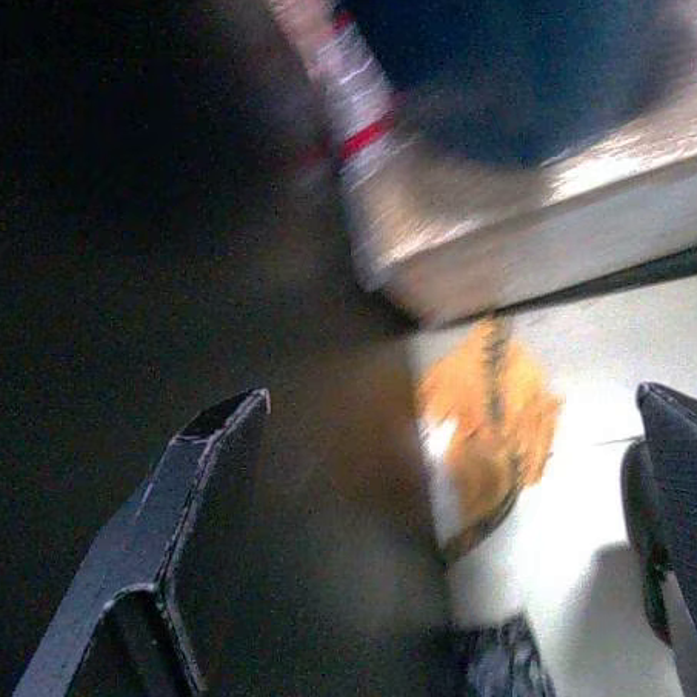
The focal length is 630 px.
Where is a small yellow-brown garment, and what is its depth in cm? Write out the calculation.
Position in the image: (497, 456)
Endpoints: (436, 361), (529, 484)
Span in pixels = √((529 − 436)² + (484 − 361)²) = 154 px
True span ≈ 16.0 cm
Depth = focal length × true span / span in pixels = 630 × 16.0 / 154 = 65.5 cm
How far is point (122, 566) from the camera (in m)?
0.071
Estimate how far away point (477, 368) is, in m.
0.682
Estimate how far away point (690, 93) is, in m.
0.473
